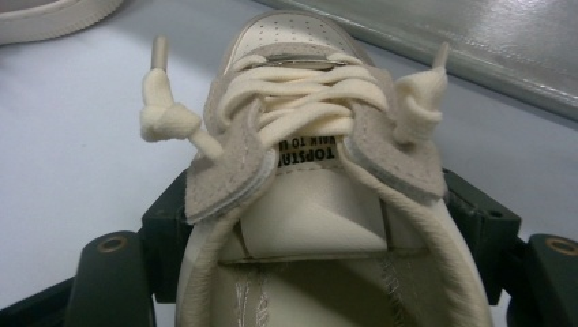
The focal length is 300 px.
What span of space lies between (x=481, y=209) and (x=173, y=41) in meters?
0.177

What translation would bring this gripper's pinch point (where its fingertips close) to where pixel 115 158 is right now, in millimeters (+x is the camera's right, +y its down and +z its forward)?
(-91, -9, 27)

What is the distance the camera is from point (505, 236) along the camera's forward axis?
2.63 inches

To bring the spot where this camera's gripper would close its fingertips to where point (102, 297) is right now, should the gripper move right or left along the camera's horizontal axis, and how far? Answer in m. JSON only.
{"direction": "left", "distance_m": 0.041}

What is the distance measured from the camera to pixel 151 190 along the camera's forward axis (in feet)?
0.428

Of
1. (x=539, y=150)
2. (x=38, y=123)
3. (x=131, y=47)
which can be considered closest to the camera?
(x=539, y=150)

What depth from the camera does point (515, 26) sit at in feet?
0.534

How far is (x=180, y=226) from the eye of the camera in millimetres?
68

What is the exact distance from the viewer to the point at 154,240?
0.068 m

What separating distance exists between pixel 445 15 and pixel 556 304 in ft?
0.557

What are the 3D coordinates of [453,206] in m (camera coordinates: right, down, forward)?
(0.042, 0.011, 0.075)

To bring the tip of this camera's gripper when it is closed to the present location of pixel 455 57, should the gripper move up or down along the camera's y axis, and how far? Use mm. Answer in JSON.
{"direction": "up", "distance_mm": 60}

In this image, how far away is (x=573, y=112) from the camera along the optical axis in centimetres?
13.2

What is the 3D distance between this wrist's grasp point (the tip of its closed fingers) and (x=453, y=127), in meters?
0.075

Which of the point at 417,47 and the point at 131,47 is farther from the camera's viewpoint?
the point at 131,47

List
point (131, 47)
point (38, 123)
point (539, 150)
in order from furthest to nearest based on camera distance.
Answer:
point (131, 47) > point (38, 123) > point (539, 150)

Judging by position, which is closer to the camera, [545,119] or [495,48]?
[545,119]

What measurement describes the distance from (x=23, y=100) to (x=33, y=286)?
105mm

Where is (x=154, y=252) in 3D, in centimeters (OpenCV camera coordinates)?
(-3.1, 2.1, 6.8)

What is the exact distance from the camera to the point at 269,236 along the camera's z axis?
60 millimetres

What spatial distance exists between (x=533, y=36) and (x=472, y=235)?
0.152 metres

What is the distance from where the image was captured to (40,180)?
13.6 cm

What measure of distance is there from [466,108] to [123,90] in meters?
0.176

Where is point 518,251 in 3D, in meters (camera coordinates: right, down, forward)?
(0.053, 0.020, 0.067)

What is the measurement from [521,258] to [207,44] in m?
0.173

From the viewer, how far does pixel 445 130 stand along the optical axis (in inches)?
5.34

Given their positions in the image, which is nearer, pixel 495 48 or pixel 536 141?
pixel 536 141
